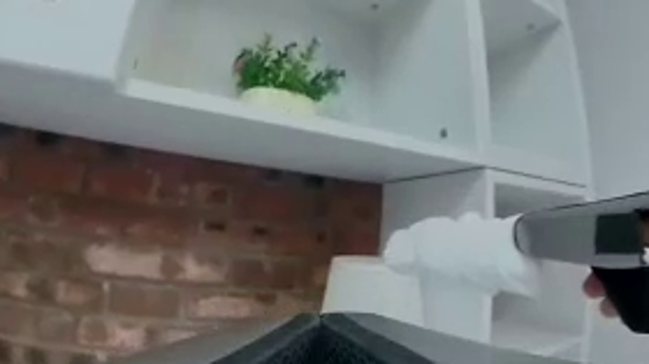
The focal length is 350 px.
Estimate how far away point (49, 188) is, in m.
0.464
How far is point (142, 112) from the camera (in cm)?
30.2
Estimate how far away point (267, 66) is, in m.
0.487
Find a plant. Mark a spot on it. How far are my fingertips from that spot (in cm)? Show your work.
Where the fingertips would meet: pixel (334, 303), depth ~ 11.0 cm
Plant: pixel (283, 68), depth ~ 48.3 cm
Forward = object depth - fingertip depth = 48.3 - 11.0 = 37.3 cm
Right of the fingertips ~ -4.5 cm
Down from the fingertips ~ -15.6 cm
Total distance = sqrt(forward**2 + right**2 + down**2) = sqrt(37.3**2 + (-4.5)**2 + (-15.6)**2) = 40.7 cm
